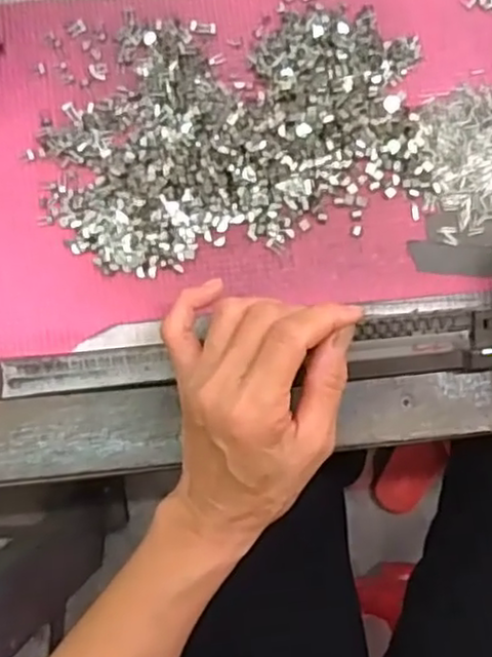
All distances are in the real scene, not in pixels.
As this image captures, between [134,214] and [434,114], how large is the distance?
185 millimetres

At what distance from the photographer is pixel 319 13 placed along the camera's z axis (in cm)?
41.5

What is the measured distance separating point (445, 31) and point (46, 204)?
0.854 ft

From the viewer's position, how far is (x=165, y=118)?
0.404 meters

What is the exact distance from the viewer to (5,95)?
1.368ft

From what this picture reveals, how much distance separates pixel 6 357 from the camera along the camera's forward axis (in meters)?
0.386

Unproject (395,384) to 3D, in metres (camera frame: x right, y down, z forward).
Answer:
(0.085, 0.032, 0.390)

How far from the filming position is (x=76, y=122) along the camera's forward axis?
408 mm

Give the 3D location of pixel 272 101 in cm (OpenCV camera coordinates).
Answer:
(1.6, -13.3, 40.6)

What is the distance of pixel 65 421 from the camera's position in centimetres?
39.3

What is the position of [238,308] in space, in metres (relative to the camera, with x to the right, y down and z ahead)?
(-0.003, -0.010, 0.339)

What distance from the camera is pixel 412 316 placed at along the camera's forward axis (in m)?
0.375

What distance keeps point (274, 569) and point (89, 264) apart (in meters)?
0.299

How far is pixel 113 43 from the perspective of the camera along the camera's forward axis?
1.379ft

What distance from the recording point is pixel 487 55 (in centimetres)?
41.3

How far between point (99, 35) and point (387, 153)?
7.29 inches

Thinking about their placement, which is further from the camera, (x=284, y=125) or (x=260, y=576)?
(x=260, y=576)

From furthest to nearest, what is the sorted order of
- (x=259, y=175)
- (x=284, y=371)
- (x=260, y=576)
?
1. (x=260, y=576)
2. (x=259, y=175)
3. (x=284, y=371)

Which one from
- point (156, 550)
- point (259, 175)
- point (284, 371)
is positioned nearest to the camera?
point (284, 371)

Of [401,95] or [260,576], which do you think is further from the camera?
[260,576]

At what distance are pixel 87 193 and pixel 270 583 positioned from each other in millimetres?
333

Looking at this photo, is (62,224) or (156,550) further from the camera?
(62,224)

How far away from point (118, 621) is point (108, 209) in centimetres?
21.5
